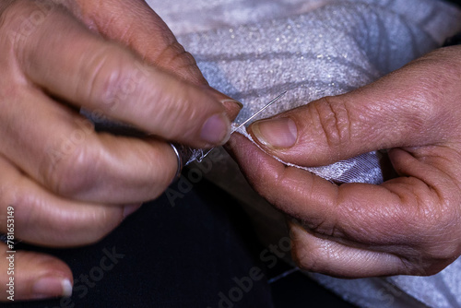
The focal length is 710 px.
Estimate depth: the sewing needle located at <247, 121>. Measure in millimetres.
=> 240
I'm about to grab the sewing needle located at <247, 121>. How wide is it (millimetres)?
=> 1
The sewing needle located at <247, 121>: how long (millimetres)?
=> 38
